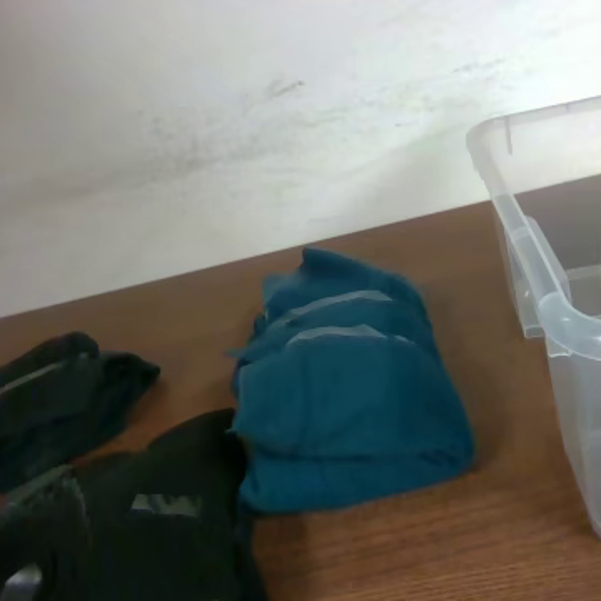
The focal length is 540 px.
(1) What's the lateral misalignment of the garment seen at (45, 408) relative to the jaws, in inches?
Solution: left 8.8
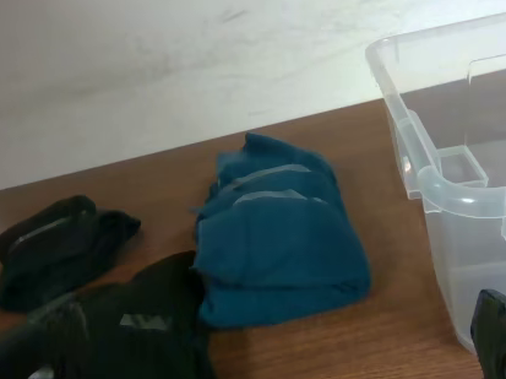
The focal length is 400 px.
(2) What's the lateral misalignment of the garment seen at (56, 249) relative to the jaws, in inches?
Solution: left 8.8
